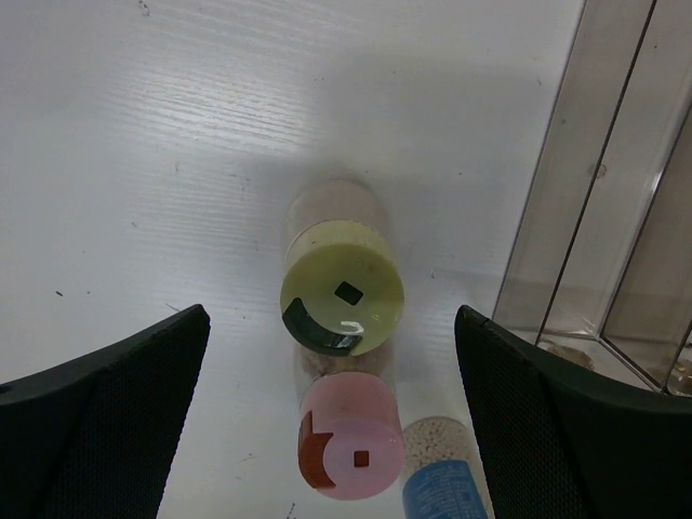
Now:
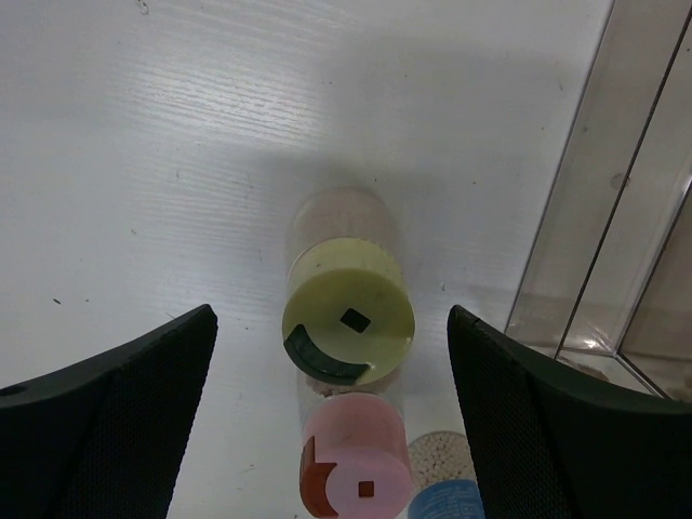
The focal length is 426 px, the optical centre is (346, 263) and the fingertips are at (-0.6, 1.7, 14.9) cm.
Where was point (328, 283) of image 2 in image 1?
[323, 257]
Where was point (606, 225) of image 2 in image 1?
[581, 209]
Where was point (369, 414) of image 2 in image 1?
[363, 389]
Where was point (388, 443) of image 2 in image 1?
[382, 415]
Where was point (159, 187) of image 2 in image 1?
[158, 180]
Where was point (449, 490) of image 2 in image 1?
[441, 470]
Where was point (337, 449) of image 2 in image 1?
[334, 420]
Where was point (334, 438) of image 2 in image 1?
[331, 410]
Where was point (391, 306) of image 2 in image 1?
[383, 279]
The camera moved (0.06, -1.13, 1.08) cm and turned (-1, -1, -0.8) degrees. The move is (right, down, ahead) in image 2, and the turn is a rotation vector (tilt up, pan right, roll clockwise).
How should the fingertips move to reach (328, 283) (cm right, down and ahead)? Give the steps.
In image 1: (323, 257)
Lens distortion: small
Corrected for the turn = (323, 257) rotated by (1, 1, 0.8) degrees = (331, 249)
Shift in y = 249 - 283 = -34 px
Pixels from centre = 249 - 263 = -14 px
Depth = (focal length × move down - pixels from centre × move ahead) / shift = (426 × (-1.13) - (-14) × 1.08) / (-34) = (-481.38 - (-15.12)) / (-34) = -466.26 / (-34) = 13.7 cm
Right of the camera = (x - centre x) × depth / focal length = (328 - 346) × 13.7 / 426 = -0.6 cm
Down from the camera = (y - centre y) × depth / focal length = (283 - 263) × 13.7 / 426 = 0.6 cm
From the fingertips = (right, down, depth) - fingertips = (-0.6, 0.6, 13.7) - (-0.6, 1.7, 14.9) = (0.0, -1.1, -1.2) cm
Between the fingers? maybe
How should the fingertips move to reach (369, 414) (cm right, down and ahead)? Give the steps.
In image 1: (363, 389)
Lens distortion: small
Corrected for the turn = (363, 389) rotated by (1, 1, 0.8) degrees = (369, 381)
Shift in y = 381 - 414 = -33 px
Pixels from centre = 381 - 263 = 118 px
Depth = (focal length × move down - pixels from centre × move ahead) / shift = (426 × (-1.13) - 118 × 1.08) / (-33) = (-481.38 - 127.44) / (-33) = -608.82 / (-33) = 18.4 cm
Right of the camera = (x - centre x) × depth / focal length = (369 - 346) × 18.4 / 426 = 1.0 cm
Down from the camera = (y - centre y) × depth / focal length = (414 - 263) × 18.4 / 426 = 6.5 cm
From the fingertips = (right, down, depth) - fingertips = (1.0, 6.5, 18.4) - (-0.6, 1.7, 14.9) = (1.6, 4.8, 3.5) cm
Between the fingers? no
